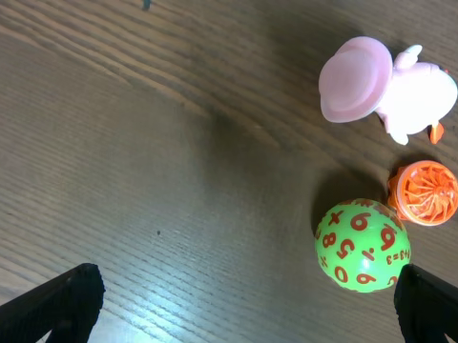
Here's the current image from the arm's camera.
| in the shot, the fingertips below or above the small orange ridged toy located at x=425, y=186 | Below |
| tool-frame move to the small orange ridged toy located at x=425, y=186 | 5.7 inches right, then 1.8 inches down, then 5.7 inches forward |
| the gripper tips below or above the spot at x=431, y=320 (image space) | Above |
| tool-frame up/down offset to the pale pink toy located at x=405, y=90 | 1.0 inches up |
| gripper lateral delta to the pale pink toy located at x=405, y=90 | 4.9 inches right |
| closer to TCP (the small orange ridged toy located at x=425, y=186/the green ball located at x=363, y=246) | The green ball |
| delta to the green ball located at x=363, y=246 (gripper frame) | 3.0 inches right, then 2.3 inches down, then 3.4 inches forward |
